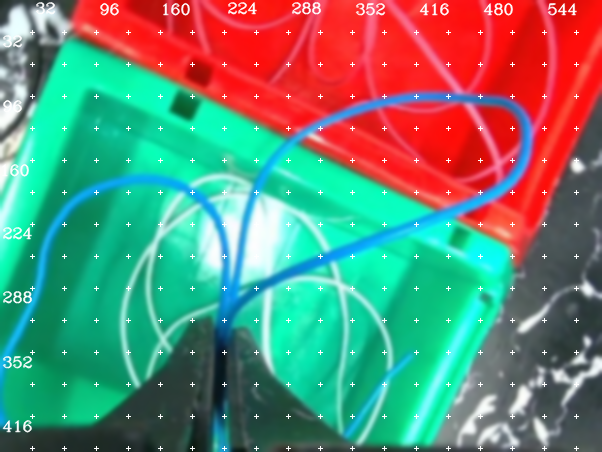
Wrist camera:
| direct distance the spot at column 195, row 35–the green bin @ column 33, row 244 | 107 millimetres. |
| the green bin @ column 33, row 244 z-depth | 159 millimetres. |
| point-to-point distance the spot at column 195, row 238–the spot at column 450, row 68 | 128 millimetres. |
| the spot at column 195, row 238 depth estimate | 233 millimetres. |
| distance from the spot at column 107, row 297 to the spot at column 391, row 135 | 134 millimetres. |
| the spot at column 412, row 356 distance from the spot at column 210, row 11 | 155 millimetres. |
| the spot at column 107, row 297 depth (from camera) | 224 millimetres. |
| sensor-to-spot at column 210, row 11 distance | 225 millimetres. |
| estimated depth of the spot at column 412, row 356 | 234 millimetres. |
